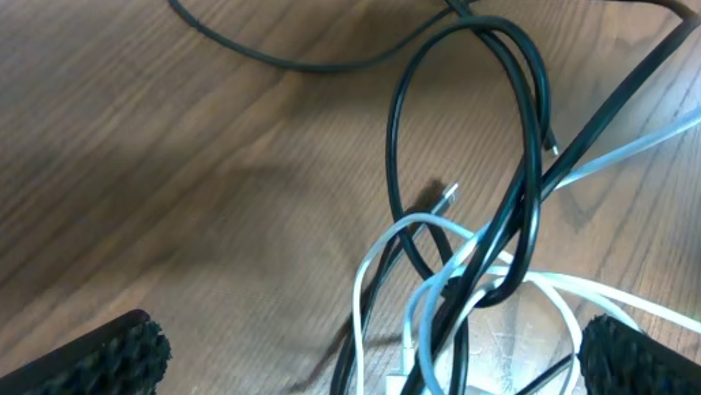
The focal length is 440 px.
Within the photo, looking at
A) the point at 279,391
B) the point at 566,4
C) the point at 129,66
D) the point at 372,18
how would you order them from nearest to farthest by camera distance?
the point at 279,391
the point at 129,66
the point at 372,18
the point at 566,4

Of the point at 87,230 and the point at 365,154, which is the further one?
the point at 365,154

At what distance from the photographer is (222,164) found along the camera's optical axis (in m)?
0.279

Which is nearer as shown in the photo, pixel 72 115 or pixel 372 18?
pixel 72 115

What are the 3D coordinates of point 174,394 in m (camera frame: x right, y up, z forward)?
(-0.094, -0.105, 0.244)

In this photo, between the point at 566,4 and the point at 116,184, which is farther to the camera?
the point at 566,4

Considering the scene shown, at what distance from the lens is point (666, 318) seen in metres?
0.313

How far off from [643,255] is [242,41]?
0.332 meters

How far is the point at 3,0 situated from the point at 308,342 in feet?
0.920

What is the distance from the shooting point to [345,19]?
0.322 meters

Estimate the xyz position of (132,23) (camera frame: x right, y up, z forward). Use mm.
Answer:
(-141, 113, 291)

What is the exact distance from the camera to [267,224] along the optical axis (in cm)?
27.5

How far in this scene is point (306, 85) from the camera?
0.995 feet

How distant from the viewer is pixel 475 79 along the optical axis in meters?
0.331

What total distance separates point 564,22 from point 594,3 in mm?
45

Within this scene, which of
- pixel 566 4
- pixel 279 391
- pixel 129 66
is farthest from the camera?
pixel 566 4

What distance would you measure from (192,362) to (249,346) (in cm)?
3.1

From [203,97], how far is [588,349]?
10.27 inches

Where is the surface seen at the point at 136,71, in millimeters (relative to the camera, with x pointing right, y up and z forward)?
(-135, 80, 284)

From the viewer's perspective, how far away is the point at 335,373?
262mm

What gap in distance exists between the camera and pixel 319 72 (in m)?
0.307

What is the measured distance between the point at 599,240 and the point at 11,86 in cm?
39.9

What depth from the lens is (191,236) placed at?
0.266 m
